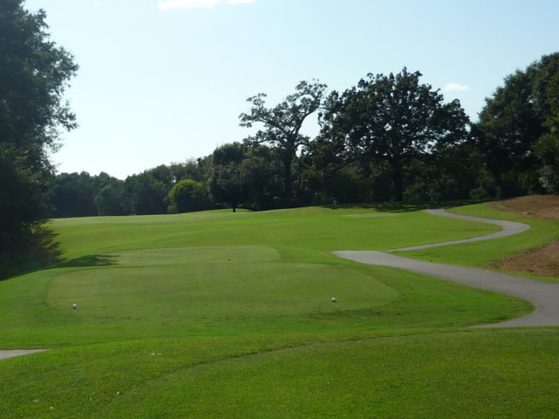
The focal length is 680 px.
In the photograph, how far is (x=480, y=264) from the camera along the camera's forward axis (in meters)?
28.4

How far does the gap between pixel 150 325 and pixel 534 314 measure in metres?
9.06

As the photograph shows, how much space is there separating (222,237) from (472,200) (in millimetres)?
39012

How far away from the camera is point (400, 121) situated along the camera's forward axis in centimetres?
7391

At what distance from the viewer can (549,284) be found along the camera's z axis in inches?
882

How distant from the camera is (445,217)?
50.9 meters

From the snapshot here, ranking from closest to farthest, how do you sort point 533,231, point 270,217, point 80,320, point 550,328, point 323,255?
point 550,328 < point 80,320 < point 323,255 < point 533,231 < point 270,217

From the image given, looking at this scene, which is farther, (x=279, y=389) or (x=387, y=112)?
(x=387, y=112)

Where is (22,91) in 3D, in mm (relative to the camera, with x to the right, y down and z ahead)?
(-14101, -6469, 35718)

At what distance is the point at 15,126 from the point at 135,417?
34.0 metres

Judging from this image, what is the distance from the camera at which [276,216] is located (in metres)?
62.3

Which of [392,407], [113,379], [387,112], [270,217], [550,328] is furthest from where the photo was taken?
[387,112]

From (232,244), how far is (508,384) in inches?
1226

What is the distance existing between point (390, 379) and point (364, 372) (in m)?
0.51

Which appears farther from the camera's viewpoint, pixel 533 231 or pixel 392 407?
pixel 533 231

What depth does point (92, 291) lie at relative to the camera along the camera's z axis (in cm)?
2105

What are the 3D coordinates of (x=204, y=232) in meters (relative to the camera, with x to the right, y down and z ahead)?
(-5.23, 1.57, 47.15)

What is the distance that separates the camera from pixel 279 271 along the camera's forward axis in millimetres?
23767

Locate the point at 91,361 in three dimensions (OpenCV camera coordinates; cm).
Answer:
(-295, 238, 1061)

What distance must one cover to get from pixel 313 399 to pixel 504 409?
2061 millimetres

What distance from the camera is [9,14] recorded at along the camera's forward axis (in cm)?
3521

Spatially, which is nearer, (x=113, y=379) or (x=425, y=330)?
(x=113, y=379)

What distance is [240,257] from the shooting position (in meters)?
29.4
